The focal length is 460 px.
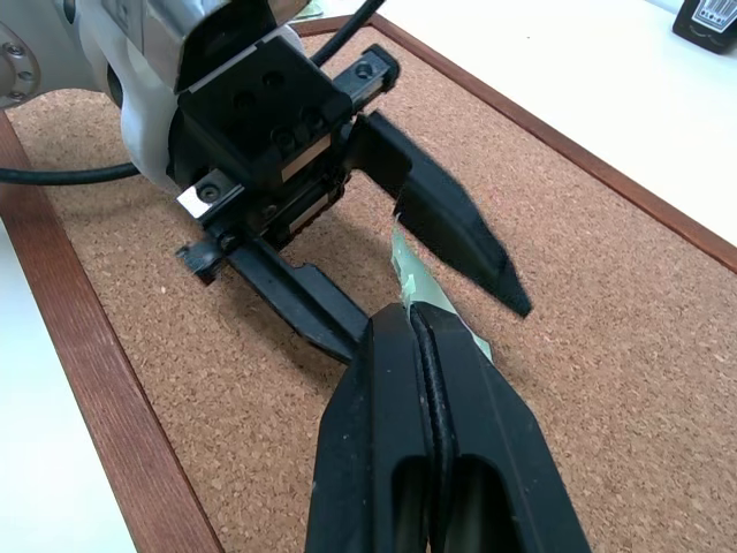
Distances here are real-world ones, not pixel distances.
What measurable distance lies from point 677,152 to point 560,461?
0.272 m

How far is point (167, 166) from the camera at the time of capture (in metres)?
0.141

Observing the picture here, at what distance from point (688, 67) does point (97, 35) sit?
510 mm

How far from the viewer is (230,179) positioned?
127 mm

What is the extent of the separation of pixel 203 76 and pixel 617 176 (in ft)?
0.801

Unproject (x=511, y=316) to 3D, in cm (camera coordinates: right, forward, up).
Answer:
(6.2, 18.8, -1.7)

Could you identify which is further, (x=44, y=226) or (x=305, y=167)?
(x=44, y=226)

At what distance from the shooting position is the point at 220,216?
130mm

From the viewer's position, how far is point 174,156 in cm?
13.8

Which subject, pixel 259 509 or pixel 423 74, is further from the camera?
pixel 423 74

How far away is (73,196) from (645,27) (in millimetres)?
573

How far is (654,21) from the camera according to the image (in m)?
0.506

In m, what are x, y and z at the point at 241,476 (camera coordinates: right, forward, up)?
(-0.036, 0.134, -0.059)

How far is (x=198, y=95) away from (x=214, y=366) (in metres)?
0.087

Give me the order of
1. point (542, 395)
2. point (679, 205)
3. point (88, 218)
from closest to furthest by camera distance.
point (542, 395) < point (88, 218) < point (679, 205)

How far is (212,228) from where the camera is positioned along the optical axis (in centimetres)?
13.1

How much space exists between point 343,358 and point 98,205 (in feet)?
0.452

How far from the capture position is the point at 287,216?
153 millimetres

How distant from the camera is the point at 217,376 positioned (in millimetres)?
153

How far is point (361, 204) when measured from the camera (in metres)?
0.219

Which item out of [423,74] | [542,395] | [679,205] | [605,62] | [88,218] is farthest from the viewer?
[605,62]

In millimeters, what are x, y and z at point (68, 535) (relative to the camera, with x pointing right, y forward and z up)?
(-79, 121, -70)

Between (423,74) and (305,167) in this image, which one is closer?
(305,167)
